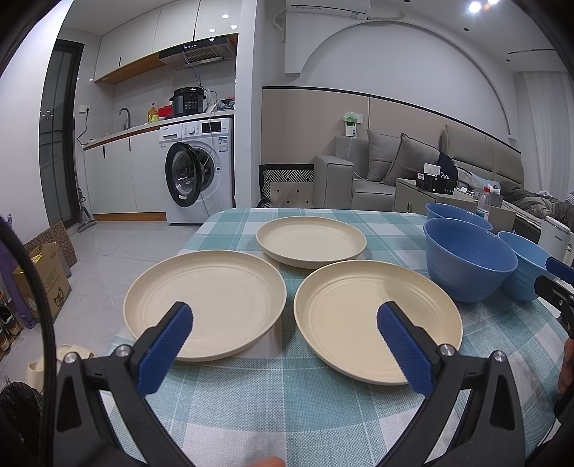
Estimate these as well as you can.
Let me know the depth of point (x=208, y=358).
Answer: 0.5ft, roughly.
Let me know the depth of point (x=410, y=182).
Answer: Maybe 3.4ft.
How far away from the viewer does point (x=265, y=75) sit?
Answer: The depth is 5.6ft.
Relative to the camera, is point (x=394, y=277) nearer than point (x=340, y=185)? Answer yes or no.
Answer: Yes
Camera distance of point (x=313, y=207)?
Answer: Close to 6.7ft.
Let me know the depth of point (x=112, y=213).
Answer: Depth: 5.9ft.
